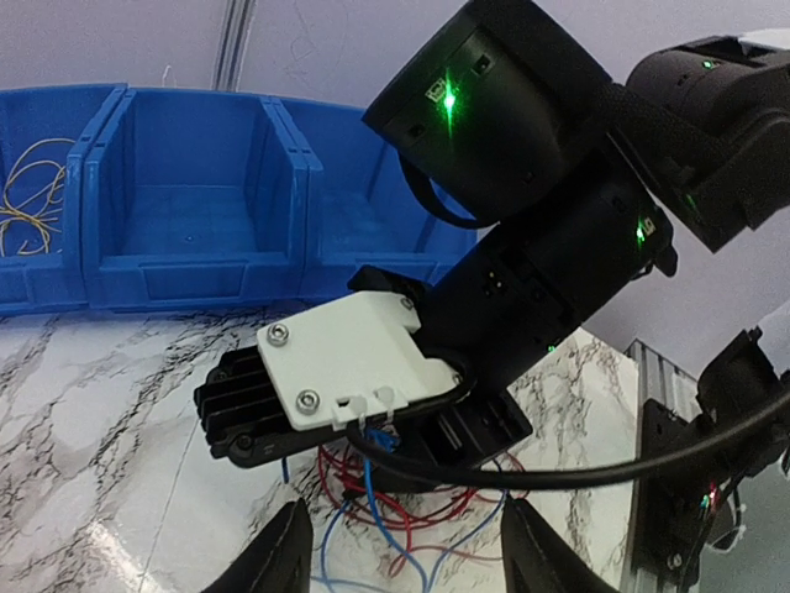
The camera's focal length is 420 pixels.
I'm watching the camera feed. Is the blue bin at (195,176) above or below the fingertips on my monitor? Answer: Above.
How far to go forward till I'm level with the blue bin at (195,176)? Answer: About 370 mm.
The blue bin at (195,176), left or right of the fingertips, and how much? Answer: 233 mm to the left.
